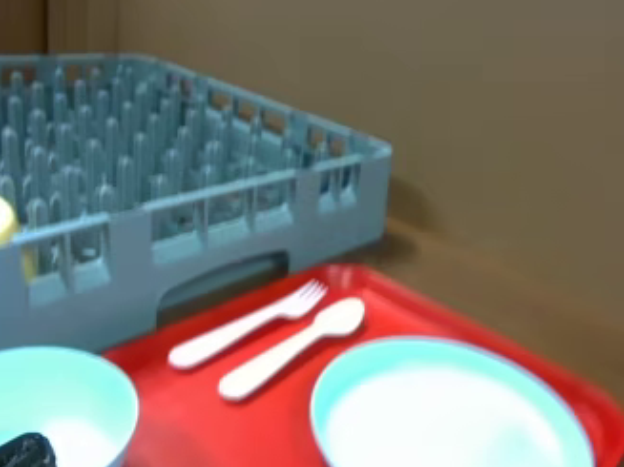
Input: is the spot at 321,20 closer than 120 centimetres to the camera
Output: Yes
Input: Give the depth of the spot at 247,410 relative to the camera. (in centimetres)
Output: Roughly 41.5 centimetres
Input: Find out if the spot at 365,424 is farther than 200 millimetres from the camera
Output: Yes
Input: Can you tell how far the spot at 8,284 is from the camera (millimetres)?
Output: Roughly 388 millimetres
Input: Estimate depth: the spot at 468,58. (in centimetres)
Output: Roughly 64.9 centimetres
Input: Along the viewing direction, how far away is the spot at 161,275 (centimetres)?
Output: Roughly 47.8 centimetres
